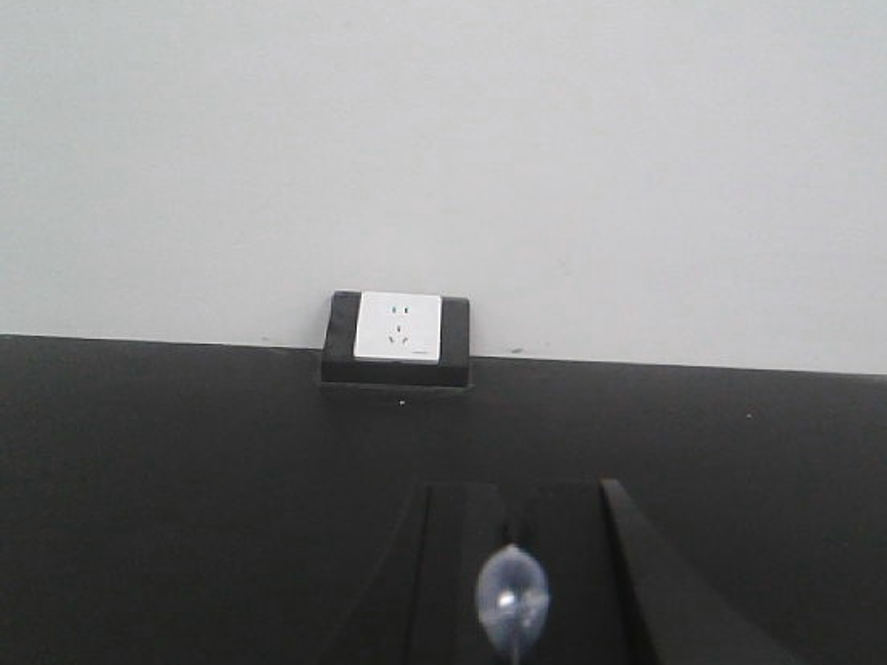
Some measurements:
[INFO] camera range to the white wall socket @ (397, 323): 81.2 cm.
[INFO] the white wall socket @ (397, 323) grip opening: 8.5 cm.
